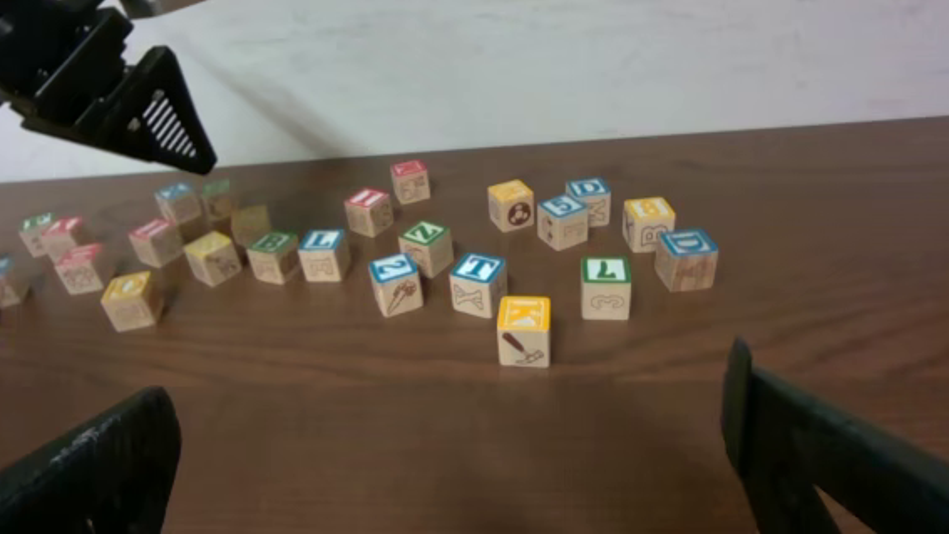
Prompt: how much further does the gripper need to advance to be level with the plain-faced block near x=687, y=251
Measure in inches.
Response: 9.7 inches

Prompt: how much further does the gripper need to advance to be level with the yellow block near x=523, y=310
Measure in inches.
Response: 8.0 inches

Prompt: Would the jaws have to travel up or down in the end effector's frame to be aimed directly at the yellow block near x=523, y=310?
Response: down

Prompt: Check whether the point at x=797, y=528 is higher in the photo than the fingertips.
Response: no

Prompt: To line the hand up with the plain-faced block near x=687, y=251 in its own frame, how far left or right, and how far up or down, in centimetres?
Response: right: 16.1 centimetres, then down: 8.9 centimetres

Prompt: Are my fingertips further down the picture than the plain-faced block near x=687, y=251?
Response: yes

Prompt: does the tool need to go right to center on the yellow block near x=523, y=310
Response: yes

